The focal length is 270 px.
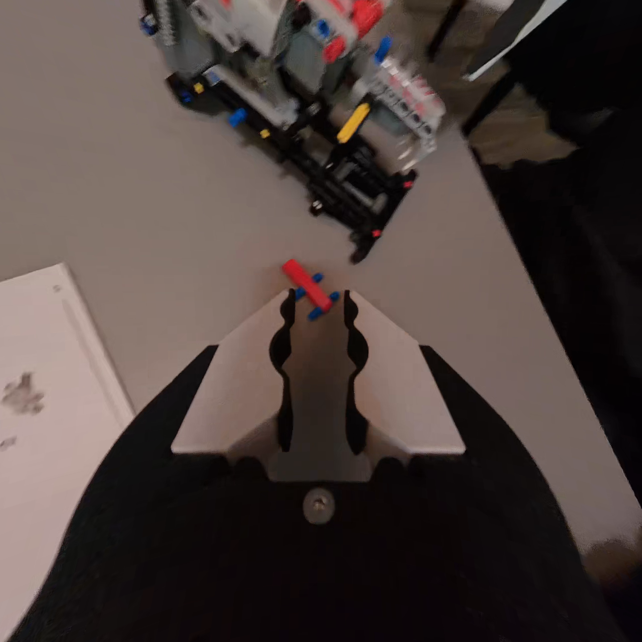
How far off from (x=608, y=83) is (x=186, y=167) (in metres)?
0.377

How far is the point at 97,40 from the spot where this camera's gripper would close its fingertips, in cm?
21.4

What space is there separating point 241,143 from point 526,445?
0.287 m

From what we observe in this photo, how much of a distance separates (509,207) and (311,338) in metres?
0.300

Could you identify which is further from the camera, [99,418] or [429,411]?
[99,418]

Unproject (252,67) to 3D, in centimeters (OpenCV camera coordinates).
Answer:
(-3.6, -13.5, 14.4)

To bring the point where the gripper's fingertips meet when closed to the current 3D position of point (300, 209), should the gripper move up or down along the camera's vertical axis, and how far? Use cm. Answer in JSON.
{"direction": "up", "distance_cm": 6.1}

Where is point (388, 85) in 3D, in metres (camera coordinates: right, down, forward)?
(0.034, -0.118, 0.135)

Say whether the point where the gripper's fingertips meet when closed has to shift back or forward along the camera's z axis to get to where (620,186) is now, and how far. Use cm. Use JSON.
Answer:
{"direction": "forward", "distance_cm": 7.7}

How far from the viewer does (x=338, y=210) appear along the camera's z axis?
17.6 cm

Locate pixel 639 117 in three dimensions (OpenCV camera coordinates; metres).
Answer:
(0.270, -0.173, 0.229)

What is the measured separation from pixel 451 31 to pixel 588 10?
1848 mm

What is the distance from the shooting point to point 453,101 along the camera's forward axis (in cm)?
135.5

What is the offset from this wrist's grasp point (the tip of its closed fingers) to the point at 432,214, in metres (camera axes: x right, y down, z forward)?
(0.088, -0.070, 0.060)

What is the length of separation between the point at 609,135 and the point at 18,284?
454 millimetres

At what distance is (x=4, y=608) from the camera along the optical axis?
0.104 m

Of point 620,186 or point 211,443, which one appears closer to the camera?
point 211,443

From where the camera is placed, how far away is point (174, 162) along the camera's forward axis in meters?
0.166

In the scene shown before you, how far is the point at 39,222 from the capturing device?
14.0 centimetres

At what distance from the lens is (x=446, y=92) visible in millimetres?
1352

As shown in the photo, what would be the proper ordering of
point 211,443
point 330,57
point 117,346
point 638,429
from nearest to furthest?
1. point 211,443
2. point 330,57
3. point 117,346
4. point 638,429

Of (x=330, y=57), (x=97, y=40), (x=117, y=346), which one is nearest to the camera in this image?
(x=330, y=57)

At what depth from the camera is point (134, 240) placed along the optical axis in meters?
0.150

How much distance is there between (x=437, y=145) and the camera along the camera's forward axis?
0.754ft

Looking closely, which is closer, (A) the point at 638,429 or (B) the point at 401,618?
(B) the point at 401,618

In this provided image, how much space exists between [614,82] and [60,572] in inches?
17.70

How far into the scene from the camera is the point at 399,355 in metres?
0.092
